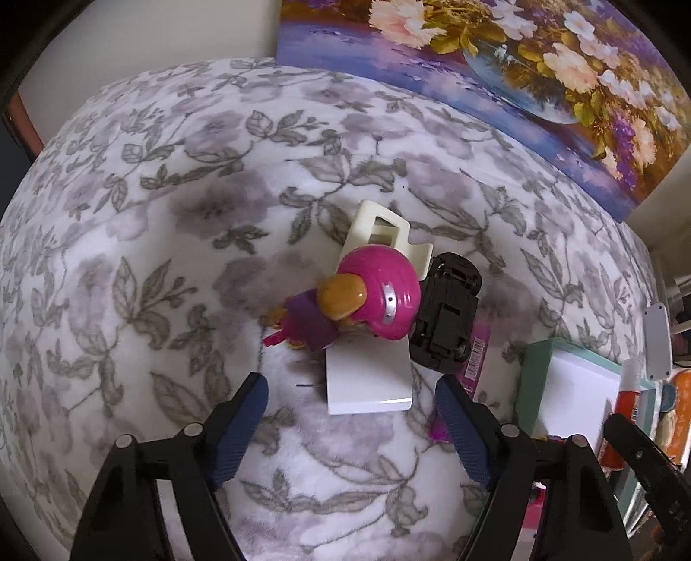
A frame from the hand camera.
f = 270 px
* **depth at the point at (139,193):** 6.3 in.
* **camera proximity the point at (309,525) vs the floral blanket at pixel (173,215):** The point at (309,525).
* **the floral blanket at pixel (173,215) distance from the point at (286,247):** 3.7 in.
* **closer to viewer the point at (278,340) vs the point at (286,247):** The point at (278,340).
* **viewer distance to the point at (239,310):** 5.8 in.
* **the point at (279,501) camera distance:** 4.7 in.
